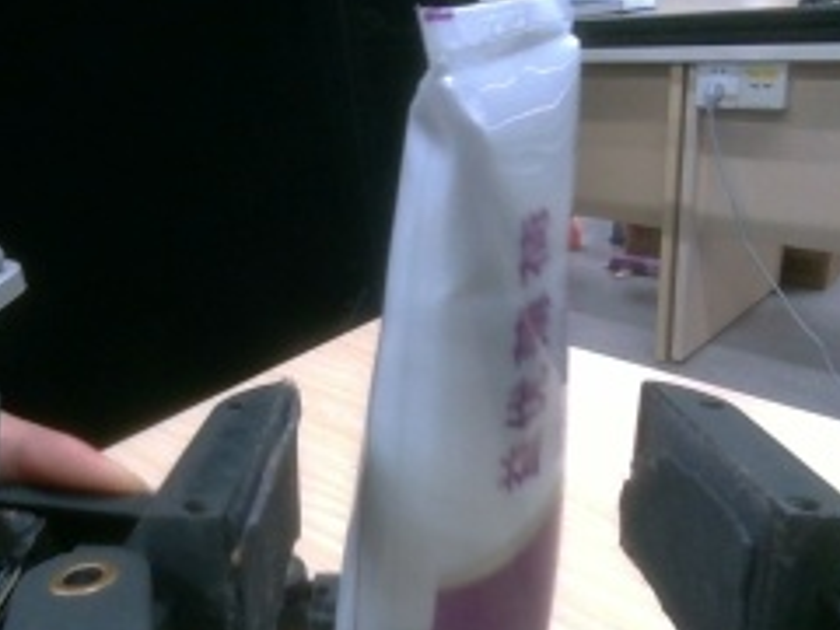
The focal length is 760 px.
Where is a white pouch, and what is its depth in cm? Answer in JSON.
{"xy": [453, 537], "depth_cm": 11.2}
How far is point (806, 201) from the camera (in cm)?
146.5
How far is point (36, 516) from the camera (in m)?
0.163
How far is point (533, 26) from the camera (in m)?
0.100
